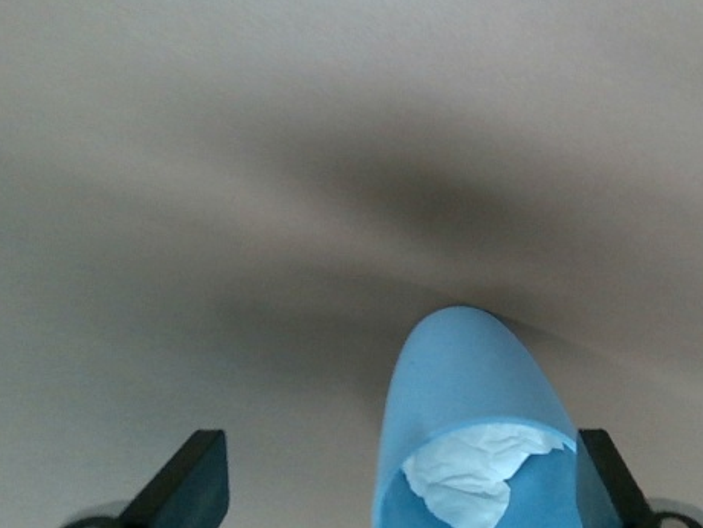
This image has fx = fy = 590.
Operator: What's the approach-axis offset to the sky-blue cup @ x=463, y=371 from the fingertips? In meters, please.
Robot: Roughly 0.055 m.
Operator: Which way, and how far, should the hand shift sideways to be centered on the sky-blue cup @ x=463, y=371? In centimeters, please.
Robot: 1.9 cm right.
